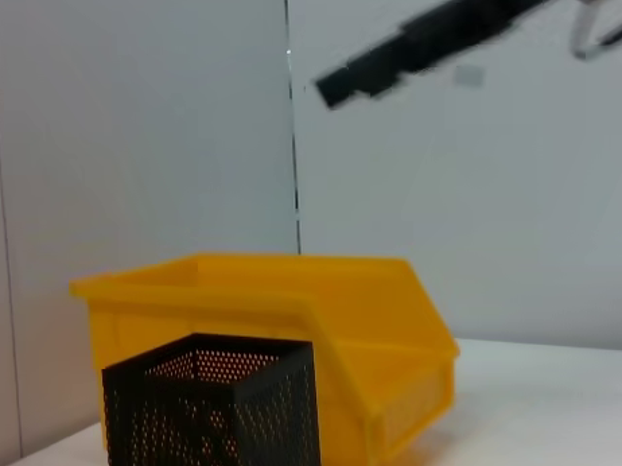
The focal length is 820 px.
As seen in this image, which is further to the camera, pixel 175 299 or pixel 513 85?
pixel 513 85

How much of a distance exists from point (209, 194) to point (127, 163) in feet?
0.386

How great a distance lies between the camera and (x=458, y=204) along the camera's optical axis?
0.838 meters

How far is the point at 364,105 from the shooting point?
34.07 inches

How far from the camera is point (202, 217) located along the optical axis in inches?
30.18

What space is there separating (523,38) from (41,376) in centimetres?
52.8

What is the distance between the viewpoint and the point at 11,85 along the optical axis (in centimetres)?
56.8

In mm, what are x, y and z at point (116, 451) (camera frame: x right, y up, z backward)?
(-86, -96, -365)

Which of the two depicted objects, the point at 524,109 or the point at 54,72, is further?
the point at 524,109

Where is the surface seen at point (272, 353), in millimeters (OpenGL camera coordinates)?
(-19, -59, -406)

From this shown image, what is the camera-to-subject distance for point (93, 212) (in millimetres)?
641

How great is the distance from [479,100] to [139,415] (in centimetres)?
55.8

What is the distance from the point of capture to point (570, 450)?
1.780ft

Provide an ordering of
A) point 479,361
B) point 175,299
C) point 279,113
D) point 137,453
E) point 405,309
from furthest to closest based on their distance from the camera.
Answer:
point 279,113 → point 479,361 → point 405,309 → point 175,299 → point 137,453

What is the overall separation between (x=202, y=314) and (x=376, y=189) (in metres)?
0.416

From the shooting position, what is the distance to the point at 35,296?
1.941 ft

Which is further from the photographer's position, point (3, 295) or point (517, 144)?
point (517, 144)

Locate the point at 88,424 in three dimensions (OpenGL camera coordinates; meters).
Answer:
(-0.173, -0.149, -0.640)

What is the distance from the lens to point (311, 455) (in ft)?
1.279

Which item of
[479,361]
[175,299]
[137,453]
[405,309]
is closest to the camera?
[137,453]

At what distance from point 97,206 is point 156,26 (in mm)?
174

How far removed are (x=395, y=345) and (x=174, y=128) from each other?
29.3cm

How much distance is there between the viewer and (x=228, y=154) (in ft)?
2.626
